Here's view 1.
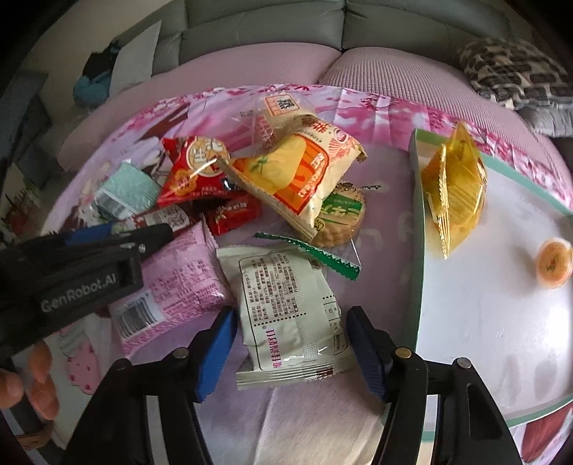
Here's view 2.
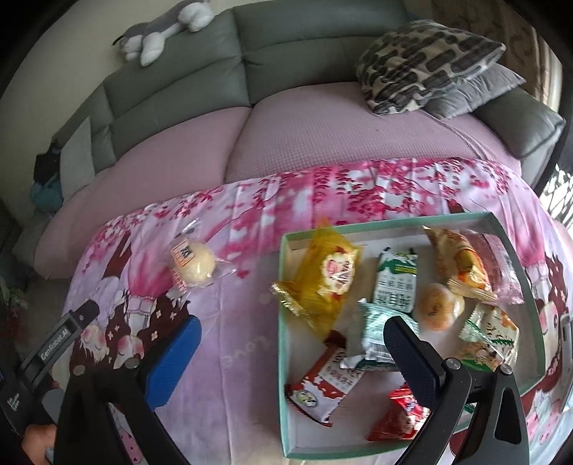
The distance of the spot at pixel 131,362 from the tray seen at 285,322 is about 155 millimeters.
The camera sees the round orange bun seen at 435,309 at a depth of 167 millimeters.
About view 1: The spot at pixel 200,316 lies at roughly 133 millimeters from the camera.
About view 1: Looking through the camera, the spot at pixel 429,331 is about 110 millimeters away.
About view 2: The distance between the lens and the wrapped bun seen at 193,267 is 245 millimeters.
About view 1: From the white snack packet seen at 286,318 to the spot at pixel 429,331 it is 90 millimeters.
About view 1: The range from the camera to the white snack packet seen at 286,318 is 101 millimeters.
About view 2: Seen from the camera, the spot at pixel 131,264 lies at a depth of 312 millimeters.
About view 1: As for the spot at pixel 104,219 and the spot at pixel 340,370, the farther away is the spot at pixel 104,219.
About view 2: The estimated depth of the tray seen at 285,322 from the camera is 204 millimeters.
